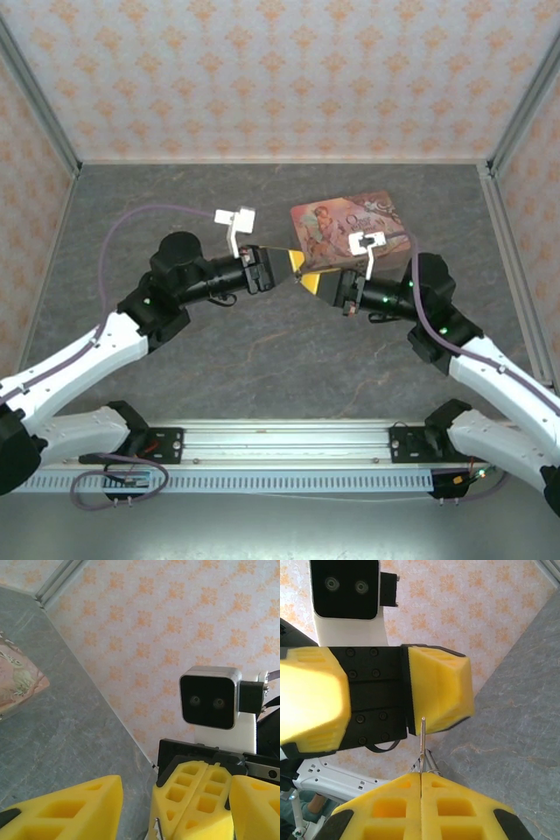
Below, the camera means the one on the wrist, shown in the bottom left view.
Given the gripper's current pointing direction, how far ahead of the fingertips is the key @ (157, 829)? 0.6cm
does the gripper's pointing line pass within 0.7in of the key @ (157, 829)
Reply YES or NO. NO
